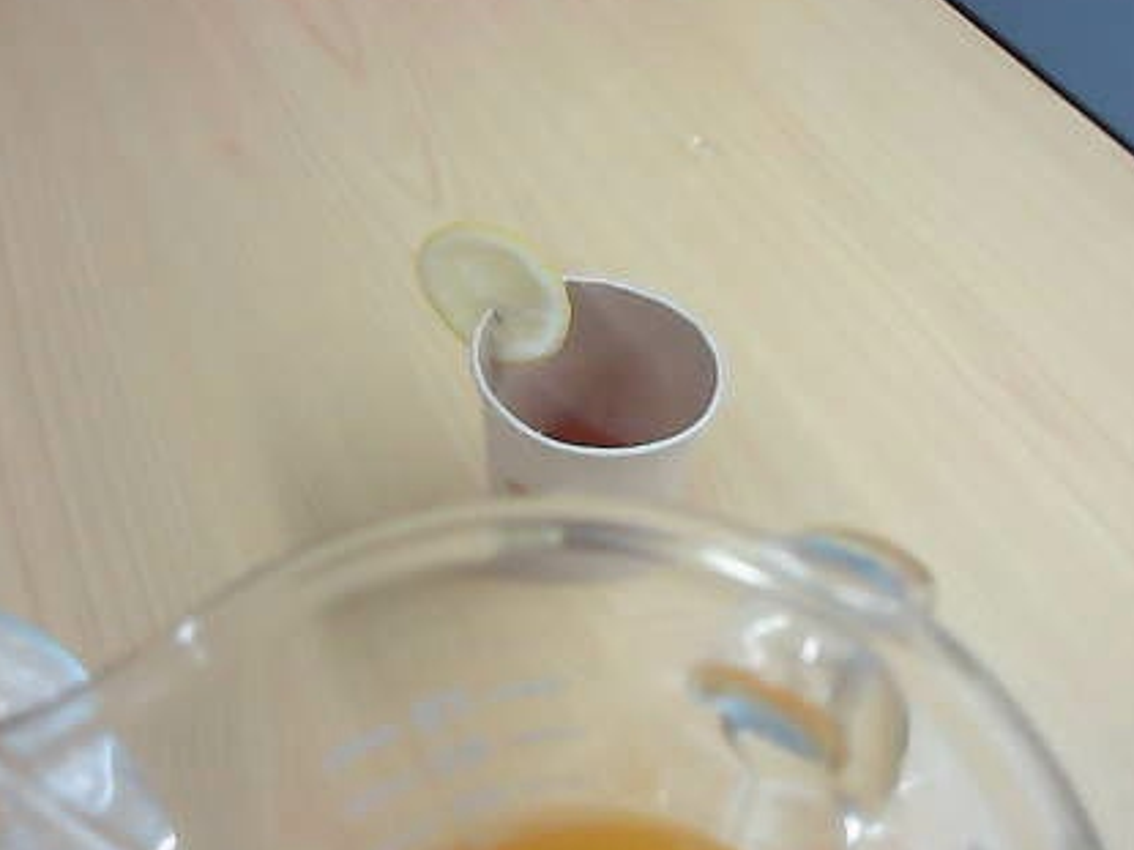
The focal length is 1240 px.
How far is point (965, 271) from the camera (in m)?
0.591
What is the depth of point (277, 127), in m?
0.579
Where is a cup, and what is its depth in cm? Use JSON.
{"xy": [610, 414], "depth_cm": 41.8}
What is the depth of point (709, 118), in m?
0.649
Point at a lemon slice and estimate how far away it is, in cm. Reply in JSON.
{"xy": [476, 274], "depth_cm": 36.9}
